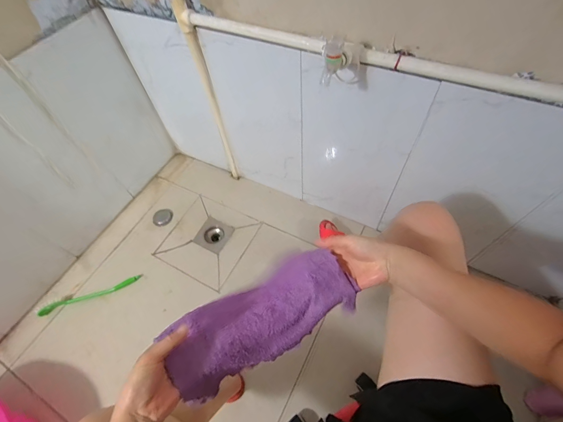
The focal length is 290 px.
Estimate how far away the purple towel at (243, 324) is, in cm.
47.2
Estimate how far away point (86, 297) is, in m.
1.010
